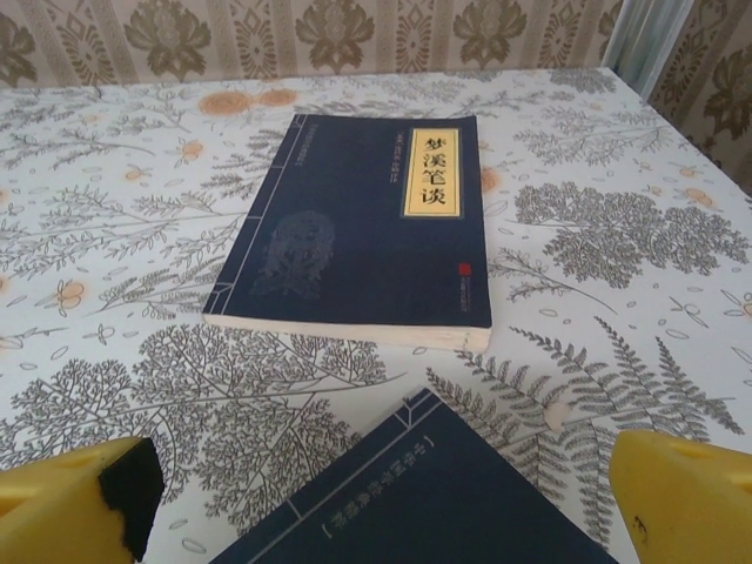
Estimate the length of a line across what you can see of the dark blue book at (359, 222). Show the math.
Real span ≈ 13.0 cm
Opposite edges: (249, 211), (484, 235)
Apparent span = √((484 − 249)² + (235 − 211)²) = 236 px
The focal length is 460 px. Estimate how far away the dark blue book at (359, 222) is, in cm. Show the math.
Distance = focal length × real span / apparent span = 460 × 13.0 / 236 = 25.3 cm
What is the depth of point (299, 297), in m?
0.22
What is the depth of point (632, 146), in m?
0.33
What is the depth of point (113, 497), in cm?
7.9
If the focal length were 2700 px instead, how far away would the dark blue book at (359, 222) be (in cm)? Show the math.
Distance = focal length × real span / apparent span = 2700 × 13.0 / 236 = 148.7 cm
